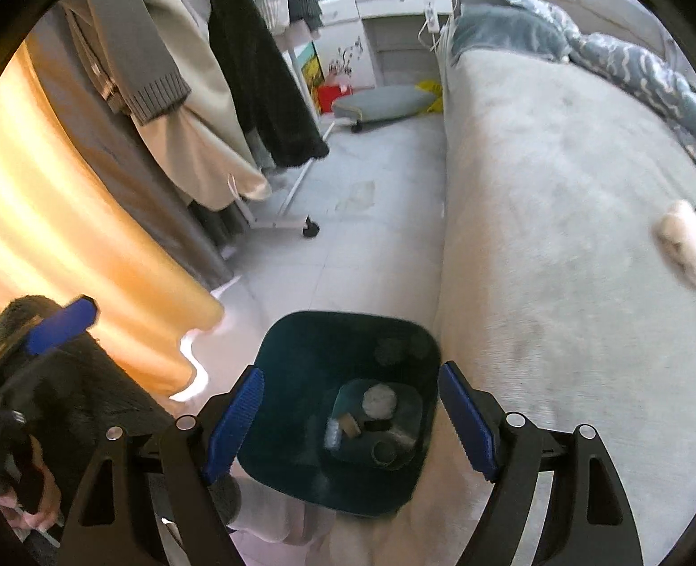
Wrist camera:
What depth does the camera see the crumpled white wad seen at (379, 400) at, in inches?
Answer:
19 inches
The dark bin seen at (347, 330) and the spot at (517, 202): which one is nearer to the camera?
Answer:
The spot at (517, 202)
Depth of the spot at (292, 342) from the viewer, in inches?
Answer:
15 inches
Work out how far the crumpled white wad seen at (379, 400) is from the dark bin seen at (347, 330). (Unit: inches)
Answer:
8 inches
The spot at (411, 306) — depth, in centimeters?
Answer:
62 centimeters
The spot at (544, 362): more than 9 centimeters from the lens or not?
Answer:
Yes
